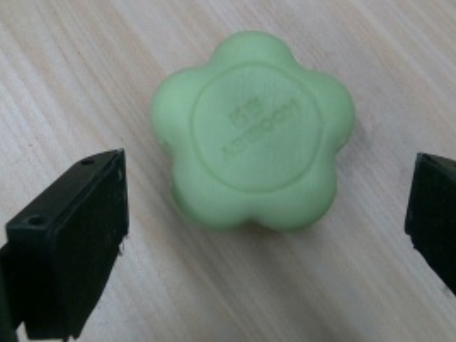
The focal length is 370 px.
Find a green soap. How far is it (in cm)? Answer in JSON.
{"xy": [252, 114], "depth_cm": 10.8}
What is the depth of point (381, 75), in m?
0.151
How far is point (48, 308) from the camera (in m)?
0.064
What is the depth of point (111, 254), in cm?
8.3
